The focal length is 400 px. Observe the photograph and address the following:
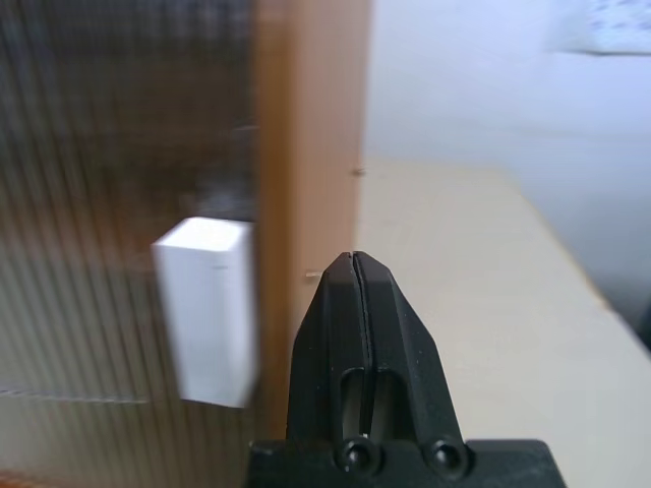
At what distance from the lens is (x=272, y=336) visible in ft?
0.369

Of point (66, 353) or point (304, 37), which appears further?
point (66, 353)

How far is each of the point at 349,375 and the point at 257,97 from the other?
0.061 metres

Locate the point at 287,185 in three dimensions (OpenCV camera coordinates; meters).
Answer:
(-0.008, -0.014, 0.096)

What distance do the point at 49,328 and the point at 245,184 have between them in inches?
3.60

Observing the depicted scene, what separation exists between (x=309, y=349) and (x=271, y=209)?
0.038m

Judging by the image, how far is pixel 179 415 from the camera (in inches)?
5.37

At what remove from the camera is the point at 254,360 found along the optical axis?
0.116 meters

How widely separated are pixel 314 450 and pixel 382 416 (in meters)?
0.018

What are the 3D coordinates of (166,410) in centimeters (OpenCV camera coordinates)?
(-5.3, 5.8, 13.7)

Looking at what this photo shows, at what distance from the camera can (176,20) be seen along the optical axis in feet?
0.274

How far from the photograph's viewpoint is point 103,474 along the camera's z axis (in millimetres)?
172

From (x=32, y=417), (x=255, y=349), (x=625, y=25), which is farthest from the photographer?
(x=625, y=25)

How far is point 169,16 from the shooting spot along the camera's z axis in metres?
0.084

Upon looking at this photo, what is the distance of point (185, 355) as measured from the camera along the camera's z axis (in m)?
0.112

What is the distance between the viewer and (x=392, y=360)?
6.9 centimetres

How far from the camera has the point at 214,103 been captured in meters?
0.090

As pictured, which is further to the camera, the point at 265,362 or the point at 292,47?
the point at 265,362

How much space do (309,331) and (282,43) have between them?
5.8 centimetres

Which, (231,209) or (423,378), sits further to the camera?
(231,209)

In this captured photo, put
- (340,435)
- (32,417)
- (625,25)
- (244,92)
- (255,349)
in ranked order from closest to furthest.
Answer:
(340,435), (244,92), (255,349), (32,417), (625,25)

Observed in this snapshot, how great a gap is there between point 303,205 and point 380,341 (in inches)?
1.96

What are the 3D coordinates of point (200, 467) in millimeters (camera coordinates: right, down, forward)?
(-45, 85, 150)
